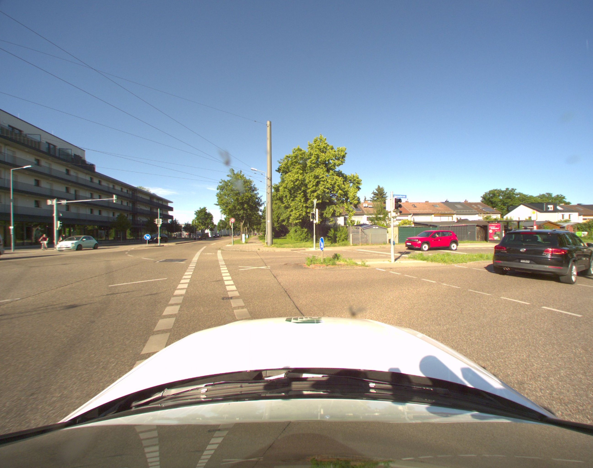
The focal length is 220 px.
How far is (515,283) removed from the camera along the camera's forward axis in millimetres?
6612

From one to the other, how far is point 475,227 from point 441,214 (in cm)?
2566

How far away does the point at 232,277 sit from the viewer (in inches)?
302

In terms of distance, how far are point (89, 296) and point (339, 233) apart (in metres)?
19.3

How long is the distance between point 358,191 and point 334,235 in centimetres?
568

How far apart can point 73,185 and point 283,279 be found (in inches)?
1839

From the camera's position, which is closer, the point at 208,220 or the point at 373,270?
the point at 373,270

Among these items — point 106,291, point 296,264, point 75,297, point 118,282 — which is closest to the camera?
point 75,297

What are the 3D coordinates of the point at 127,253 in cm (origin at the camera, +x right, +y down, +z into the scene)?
(-1278, 150, 1633)

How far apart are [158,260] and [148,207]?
66350mm

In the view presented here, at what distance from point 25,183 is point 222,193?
24.4 metres

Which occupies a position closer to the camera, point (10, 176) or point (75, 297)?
point (75, 297)

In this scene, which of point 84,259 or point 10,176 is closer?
point 84,259

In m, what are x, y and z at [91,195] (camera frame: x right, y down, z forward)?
(-38.94, -6.86, 41.25)

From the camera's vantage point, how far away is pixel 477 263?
10485 millimetres

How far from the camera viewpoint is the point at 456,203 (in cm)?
5186

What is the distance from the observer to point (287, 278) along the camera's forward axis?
7.40 m

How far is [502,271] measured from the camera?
8.06 m

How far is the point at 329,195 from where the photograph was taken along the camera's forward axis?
67.8 ft

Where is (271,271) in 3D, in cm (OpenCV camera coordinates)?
(-113, 151, 875)

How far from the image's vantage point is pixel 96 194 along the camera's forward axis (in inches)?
1664

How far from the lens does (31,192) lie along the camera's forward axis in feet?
98.2

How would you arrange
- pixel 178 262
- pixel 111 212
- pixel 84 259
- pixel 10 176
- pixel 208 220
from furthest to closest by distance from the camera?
pixel 208 220
pixel 111 212
pixel 10 176
pixel 84 259
pixel 178 262
